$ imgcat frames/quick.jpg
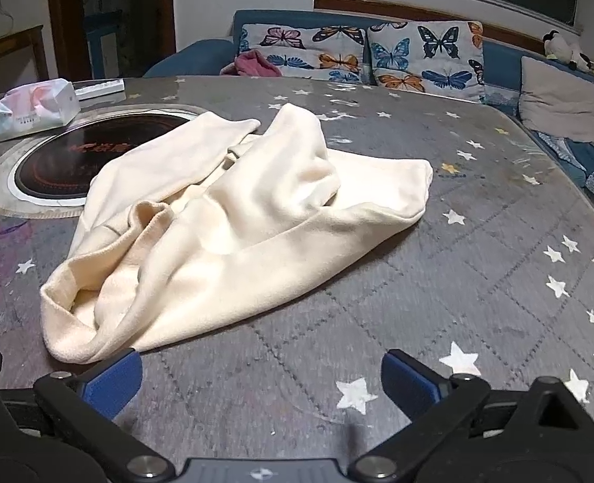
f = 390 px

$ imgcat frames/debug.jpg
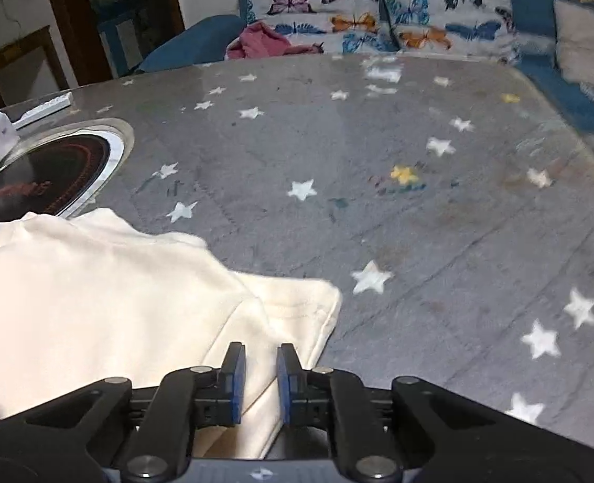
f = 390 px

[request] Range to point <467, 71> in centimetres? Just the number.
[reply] 45.2
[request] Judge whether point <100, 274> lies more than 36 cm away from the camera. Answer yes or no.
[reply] no
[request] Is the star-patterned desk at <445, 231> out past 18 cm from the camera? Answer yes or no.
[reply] yes
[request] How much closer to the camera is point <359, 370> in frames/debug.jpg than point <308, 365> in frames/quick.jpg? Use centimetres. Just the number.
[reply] 3.0
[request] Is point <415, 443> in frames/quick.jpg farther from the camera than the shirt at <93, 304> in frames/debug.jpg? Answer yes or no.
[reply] no
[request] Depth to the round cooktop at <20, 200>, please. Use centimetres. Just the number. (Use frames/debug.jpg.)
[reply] 34.1
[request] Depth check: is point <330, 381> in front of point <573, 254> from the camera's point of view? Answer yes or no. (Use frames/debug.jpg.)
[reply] yes
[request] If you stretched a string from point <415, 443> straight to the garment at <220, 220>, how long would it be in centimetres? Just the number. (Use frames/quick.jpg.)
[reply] 22.0
